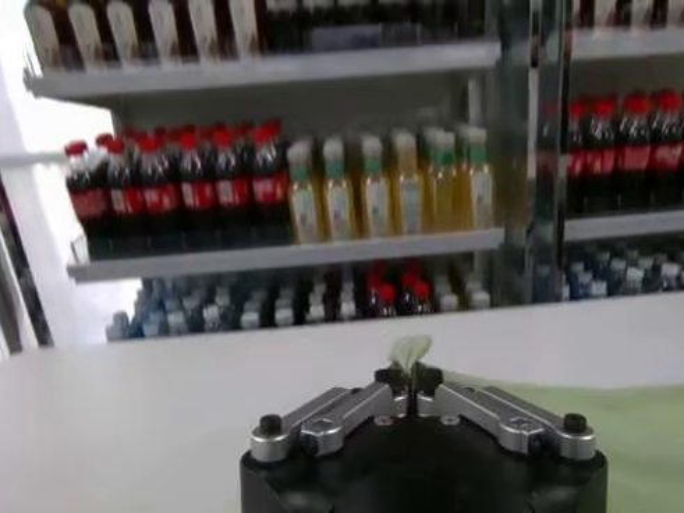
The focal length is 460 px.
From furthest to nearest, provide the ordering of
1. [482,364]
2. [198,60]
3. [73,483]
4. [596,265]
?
[596,265], [198,60], [482,364], [73,483]

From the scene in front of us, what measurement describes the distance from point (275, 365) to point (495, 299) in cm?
76.9

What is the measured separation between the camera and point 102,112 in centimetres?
131.2

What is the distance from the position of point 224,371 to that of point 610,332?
1.028ft

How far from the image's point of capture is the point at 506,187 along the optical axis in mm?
904

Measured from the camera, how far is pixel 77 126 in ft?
4.942

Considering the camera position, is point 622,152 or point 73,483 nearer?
point 73,483

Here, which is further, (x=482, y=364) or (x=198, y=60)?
(x=198, y=60)

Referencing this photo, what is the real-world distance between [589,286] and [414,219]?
436mm

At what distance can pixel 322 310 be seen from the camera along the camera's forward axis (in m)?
1.009

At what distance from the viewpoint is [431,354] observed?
357 millimetres

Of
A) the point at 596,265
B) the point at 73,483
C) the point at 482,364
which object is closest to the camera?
the point at 73,483

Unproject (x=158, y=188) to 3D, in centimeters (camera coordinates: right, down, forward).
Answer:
(-36.0, -13.3, 93.8)

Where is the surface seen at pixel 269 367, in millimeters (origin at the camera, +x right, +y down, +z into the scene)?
(-56, 87, 366)

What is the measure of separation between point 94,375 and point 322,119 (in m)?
0.953

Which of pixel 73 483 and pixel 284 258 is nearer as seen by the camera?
pixel 73 483

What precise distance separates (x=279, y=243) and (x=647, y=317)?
2.357 feet

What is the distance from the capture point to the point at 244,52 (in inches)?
35.30

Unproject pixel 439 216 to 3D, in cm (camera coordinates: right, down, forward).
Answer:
(20.5, -8.3, 95.3)

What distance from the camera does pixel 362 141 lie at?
3.133 feet

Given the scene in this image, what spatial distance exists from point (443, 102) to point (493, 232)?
45.9 cm

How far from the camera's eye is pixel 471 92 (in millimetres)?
1193

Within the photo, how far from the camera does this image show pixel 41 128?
153.1 cm
